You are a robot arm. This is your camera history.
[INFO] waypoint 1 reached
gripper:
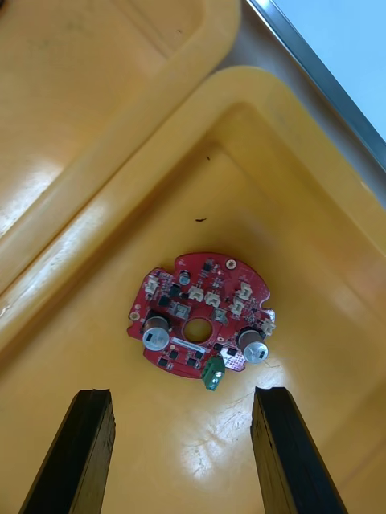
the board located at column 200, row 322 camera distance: 0.212 m
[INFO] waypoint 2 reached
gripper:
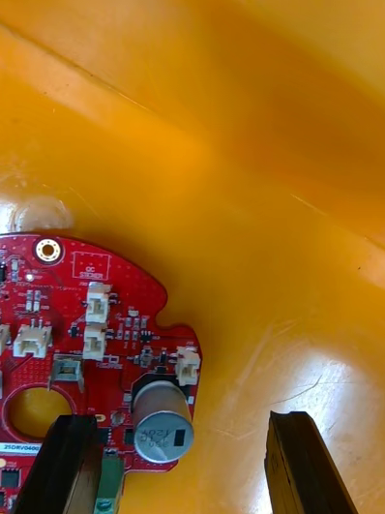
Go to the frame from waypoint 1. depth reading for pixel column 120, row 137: 0.129 m
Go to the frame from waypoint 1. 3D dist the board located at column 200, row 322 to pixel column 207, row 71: 0.148 m
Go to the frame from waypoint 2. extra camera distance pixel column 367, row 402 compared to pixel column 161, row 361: 0.026 m
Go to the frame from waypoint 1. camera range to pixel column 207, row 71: 0.129 m
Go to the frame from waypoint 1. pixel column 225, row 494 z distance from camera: 0.242 m
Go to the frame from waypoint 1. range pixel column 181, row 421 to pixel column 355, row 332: 0.144 m
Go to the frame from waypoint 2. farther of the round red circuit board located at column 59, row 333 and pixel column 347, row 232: pixel column 347, row 232
